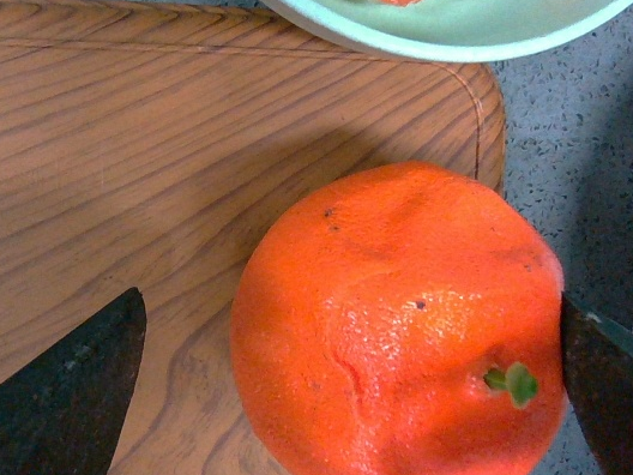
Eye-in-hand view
Question: How far to the left or right of where the gripper is pointing is the orange? Report lengths in mm. Format: JSON Positive means right.
Answer: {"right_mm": 7}

Question: What's the camera depth reading for the orange? Report lengths in mm. Format: JSON
Answer: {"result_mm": 85}

